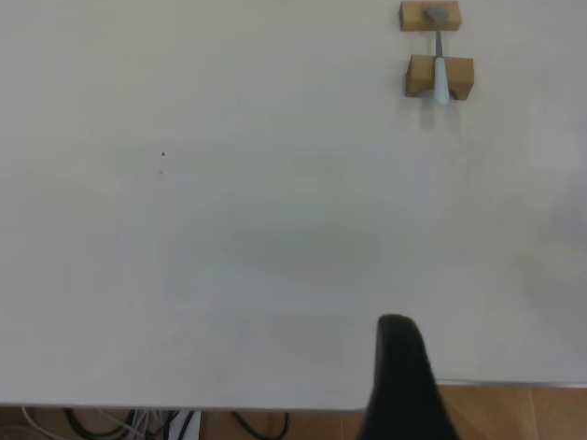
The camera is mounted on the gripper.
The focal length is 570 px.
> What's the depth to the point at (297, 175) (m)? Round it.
About 0.53 meters from the camera.
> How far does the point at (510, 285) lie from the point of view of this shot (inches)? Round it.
Maybe 19 inches.
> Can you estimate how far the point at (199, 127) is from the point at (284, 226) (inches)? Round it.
Around 5 inches.
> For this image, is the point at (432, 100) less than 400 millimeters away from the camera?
no
